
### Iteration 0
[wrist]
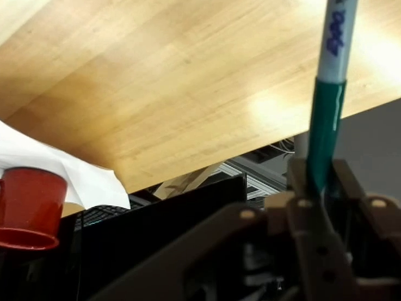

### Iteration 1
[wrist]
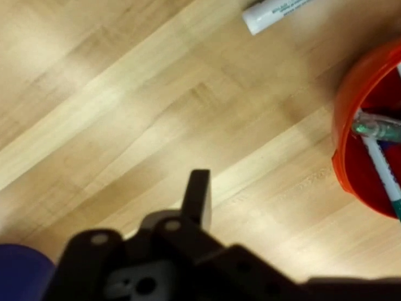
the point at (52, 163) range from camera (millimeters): 364
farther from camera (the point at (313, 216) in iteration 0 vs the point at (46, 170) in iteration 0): point at (46, 170) in iteration 0
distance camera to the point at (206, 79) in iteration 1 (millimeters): 323
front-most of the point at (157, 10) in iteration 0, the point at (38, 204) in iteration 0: point at (157, 10) in iteration 0
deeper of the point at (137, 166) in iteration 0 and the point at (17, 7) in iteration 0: point at (137, 166) in iteration 0
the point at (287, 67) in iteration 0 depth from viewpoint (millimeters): 323
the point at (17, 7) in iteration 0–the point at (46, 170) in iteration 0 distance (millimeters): 282
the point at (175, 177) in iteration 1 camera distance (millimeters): 366
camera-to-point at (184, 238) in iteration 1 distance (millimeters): 110
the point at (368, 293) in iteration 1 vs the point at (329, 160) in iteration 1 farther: point at (329, 160) in iteration 1
